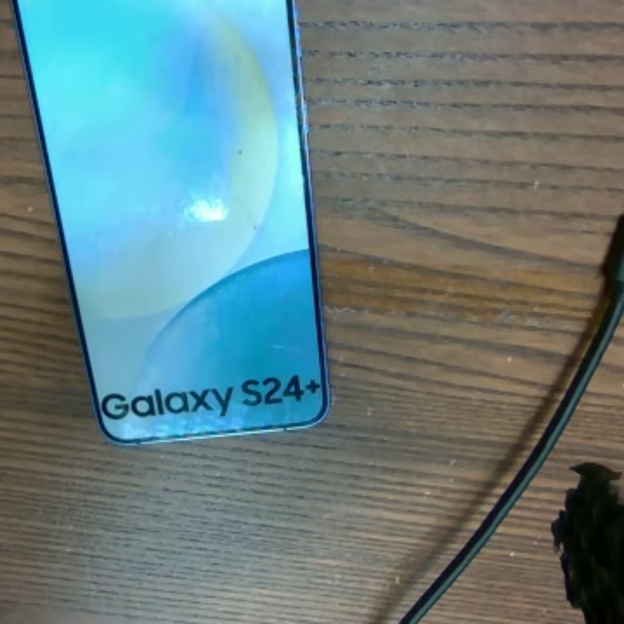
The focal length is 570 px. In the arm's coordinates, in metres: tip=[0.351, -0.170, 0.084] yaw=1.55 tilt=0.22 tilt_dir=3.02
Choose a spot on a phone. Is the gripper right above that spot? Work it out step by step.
Phone: at (165, 77)
Where the gripper would land: (249, 359)
Error right in the picture: about -0.023 m
Error up in the picture: about 0.082 m
Picture right, in the arm's axes = (cos(yaw), sin(yaw)) = (cos(1.55), sin(1.55)) = (0.021, 1.000)
Picture up, in the arm's axes = (-sin(yaw), cos(yaw)) = (-1.000, 0.021)
Move = error right * picture right + error up * picture up = -0.023 * (0.021, 1.000) + 0.082 * (-1.000, 0.021) = (-0.082, -0.021) m
Goal = tip + move = (0.351, -0.170) + (-0.082, -0.021) = (0.269, -0.191) m
Length of the move = sqrt((-0.082)^2 + (-0.021)^2) = 0.085 m
Lined up (within 0.02 m)? 0.085 >= 0.02, so no
